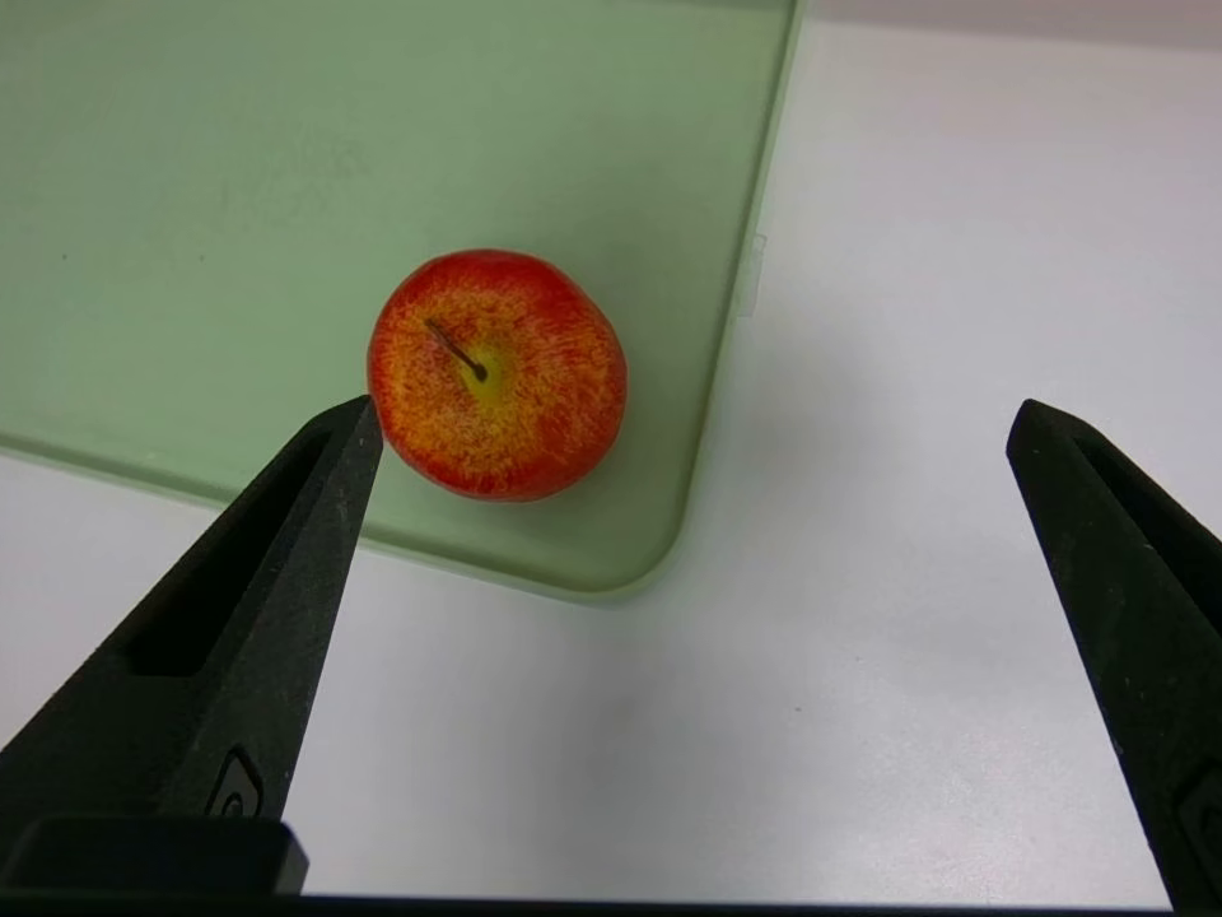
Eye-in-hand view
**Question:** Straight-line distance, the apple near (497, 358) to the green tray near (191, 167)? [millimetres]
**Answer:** I get 203 millimetres.

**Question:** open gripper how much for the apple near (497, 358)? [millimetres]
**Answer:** I'd estimate 77 millimetres.

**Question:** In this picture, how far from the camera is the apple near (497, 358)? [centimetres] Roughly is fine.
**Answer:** Its depth is about 24 centimetres.

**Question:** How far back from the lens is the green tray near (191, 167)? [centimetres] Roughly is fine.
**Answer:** 35 centimetres from the camera.

